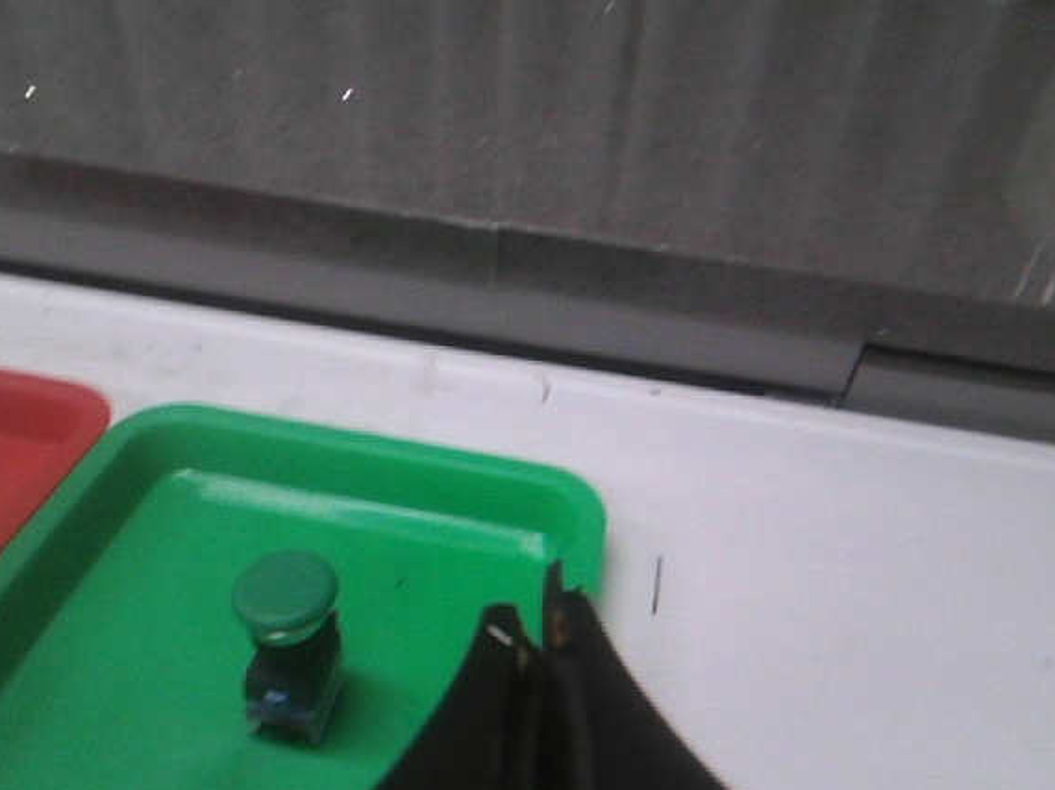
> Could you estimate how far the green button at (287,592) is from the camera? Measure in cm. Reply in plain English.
About 33.7 cm.
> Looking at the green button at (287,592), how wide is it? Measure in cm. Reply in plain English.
3.6 cm, roughly.
